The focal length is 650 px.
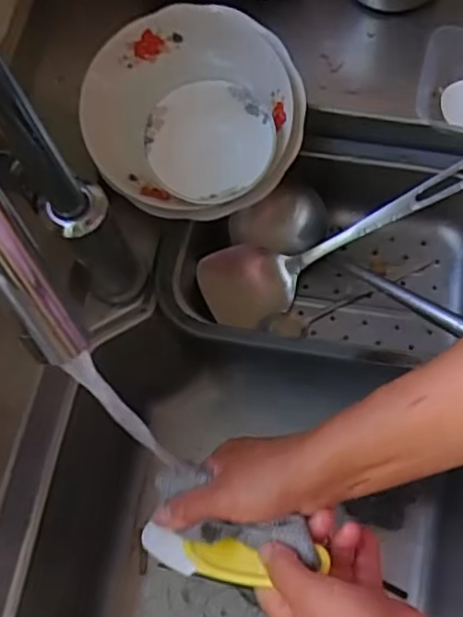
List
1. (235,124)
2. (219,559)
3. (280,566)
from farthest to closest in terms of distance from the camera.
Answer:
1. (235,124)
2. (219,559)
3. (280,566)

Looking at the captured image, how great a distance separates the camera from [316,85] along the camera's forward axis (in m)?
0.652

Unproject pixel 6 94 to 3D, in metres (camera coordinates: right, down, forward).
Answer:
(-0.121, -0.117, 0.393)

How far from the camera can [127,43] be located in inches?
25.01

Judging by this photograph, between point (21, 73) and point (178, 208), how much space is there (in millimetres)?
302

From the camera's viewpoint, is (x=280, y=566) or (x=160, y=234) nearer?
(x=280, y=566)

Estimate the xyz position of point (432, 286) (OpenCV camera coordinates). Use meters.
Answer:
(0.218, -0.023, 0.682)

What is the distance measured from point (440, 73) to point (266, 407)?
0.408 meters

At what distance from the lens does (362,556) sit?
1.391 feet

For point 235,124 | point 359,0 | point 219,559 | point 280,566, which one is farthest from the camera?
point 359,0

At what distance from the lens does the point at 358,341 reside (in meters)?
0.670

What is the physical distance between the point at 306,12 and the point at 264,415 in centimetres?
43.7

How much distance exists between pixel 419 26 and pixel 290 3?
0.434ft

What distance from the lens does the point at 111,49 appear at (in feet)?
2.081

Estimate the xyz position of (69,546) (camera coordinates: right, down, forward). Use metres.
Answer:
(-0.169, 0.255, 0.706)

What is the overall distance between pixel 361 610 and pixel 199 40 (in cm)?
51.6

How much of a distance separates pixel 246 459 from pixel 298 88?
35.4cm

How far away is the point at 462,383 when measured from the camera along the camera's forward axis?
14.00 inches

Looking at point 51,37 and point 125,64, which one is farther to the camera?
point 51,37

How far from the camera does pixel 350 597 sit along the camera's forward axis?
0.359 metres

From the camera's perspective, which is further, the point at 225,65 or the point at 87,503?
the point at 87,503

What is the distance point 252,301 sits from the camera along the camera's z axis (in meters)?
0.670

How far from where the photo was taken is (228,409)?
75.8cm
